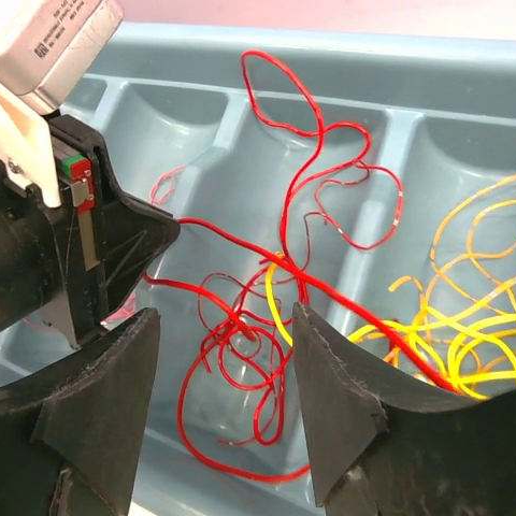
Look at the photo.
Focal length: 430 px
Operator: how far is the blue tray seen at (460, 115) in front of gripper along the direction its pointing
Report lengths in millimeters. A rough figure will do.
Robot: 161
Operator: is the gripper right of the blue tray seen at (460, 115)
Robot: No
